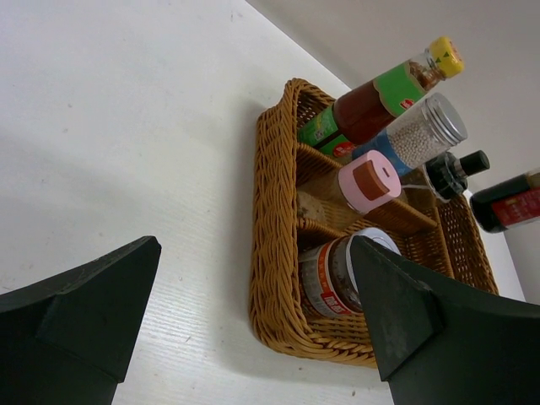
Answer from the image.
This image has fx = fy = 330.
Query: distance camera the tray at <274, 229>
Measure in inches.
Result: 11.1 inches
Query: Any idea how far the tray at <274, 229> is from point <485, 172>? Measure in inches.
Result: 27.7 inches
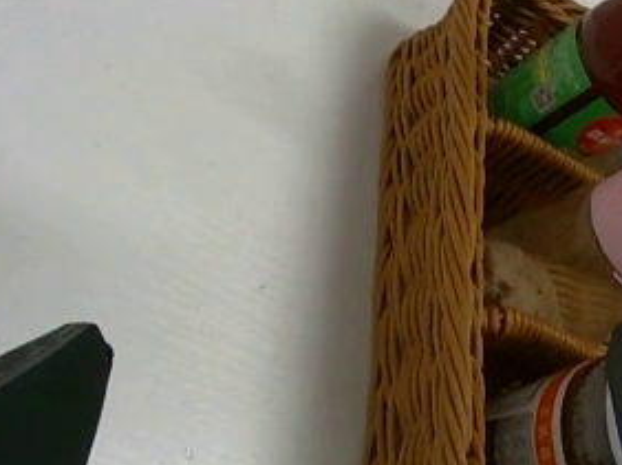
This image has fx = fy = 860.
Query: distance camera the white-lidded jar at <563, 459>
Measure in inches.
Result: 9.8 inches
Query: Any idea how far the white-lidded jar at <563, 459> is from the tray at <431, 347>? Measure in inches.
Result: 2.2 inches
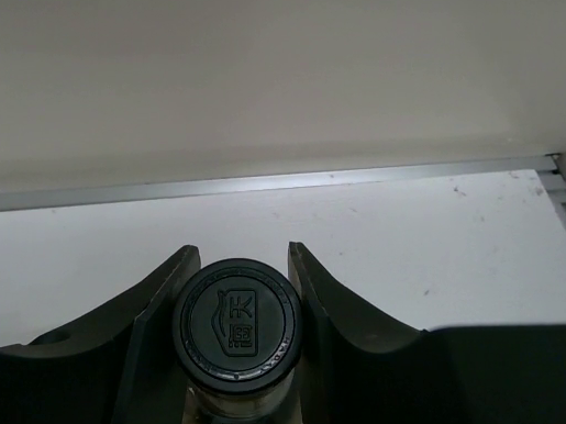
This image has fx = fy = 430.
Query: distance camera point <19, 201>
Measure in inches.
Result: 18.8 inches
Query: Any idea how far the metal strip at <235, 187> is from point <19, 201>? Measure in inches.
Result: 9.9 inches
